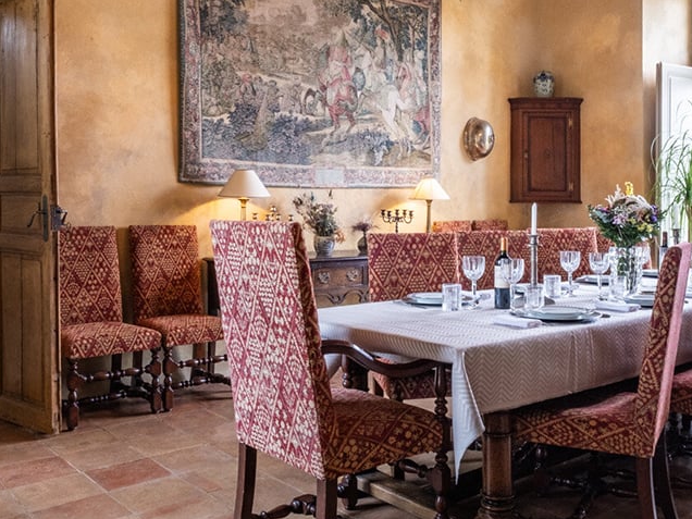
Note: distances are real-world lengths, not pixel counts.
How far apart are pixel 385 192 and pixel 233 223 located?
12.7 feet

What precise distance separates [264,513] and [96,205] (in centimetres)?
267

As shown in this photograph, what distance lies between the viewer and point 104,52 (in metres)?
4.53

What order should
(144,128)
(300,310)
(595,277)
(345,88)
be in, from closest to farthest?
1. (300,310)
2. (595,277)
3. (144,128)
4. (345,88)

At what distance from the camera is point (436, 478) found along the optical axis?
2.47 meters

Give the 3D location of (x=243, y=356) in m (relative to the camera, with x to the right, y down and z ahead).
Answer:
(-0.31, 0.30, 2.34)

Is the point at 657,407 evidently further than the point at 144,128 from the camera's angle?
No

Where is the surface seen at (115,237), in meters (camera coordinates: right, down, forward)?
(-1.36, -0.14, 4.60)

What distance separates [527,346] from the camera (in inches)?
88.2

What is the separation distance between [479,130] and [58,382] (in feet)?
13.5

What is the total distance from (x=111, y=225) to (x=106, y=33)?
1150mm

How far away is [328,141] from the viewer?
5511 millimetres

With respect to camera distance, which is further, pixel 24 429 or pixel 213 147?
pixel 213 147

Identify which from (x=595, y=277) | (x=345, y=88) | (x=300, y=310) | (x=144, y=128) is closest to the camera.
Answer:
(x=300, y=310)

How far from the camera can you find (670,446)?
3162 mm

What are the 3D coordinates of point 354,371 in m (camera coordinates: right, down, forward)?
(0.05, 0.47, 3.15)

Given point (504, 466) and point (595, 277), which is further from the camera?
point (595, 277)

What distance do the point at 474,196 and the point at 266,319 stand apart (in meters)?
4.74

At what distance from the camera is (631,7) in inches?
246

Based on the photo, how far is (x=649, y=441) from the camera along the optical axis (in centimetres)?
218

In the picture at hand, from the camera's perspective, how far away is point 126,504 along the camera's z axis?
2930 mm

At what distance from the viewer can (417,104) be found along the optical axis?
606 centimetres

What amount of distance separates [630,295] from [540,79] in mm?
4139
